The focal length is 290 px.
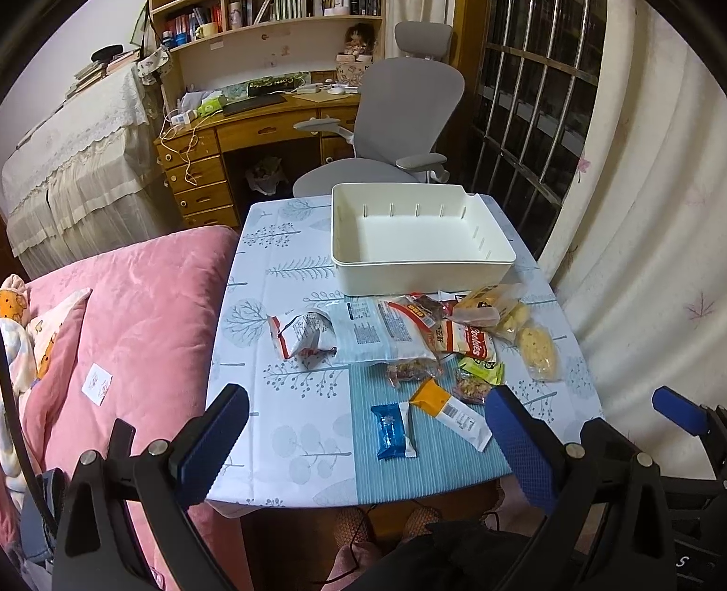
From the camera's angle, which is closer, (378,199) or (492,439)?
(492,439)

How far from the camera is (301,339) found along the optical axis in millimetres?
383

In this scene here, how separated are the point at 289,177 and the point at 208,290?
131.4cm

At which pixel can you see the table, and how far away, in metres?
(290,411), 0.369 metres

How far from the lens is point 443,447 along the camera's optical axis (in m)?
0.337

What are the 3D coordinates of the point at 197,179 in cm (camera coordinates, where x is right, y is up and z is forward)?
(-83.0, 59.1, 120.6)

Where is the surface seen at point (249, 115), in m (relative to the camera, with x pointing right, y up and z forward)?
(-0.501, 0.805, 1.037)

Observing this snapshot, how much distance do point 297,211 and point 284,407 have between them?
454 mm

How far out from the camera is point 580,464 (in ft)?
0.186

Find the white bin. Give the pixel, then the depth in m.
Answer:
[424, 265], 0.436 m

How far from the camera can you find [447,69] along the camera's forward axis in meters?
0.775

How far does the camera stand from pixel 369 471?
319 mm

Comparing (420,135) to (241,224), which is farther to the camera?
(241,224)

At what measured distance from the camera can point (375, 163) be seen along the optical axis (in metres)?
1.185

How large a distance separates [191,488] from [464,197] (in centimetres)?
66.7

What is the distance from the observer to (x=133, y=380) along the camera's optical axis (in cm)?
49.6

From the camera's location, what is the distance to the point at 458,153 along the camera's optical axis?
3.534 ft

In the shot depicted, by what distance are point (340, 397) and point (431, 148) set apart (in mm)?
901

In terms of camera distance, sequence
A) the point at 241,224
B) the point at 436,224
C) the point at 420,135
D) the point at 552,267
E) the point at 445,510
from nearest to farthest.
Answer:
the point at 552,267, the point at 436,224, the point at 445,510, the point at 420,135, the point at 241,224
